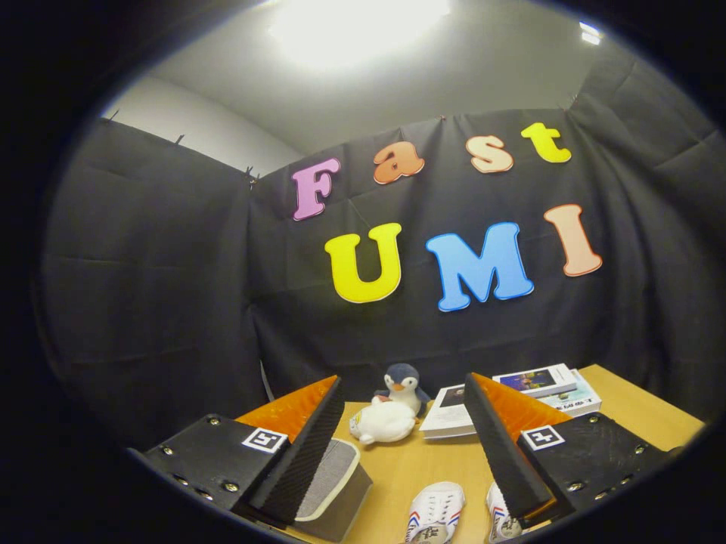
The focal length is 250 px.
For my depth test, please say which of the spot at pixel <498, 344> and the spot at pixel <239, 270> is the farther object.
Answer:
the spot at pixel <239, 270>
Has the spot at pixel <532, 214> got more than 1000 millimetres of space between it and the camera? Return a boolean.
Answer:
false
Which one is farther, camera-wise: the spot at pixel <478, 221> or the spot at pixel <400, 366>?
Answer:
the spot at pixel <478, 221>
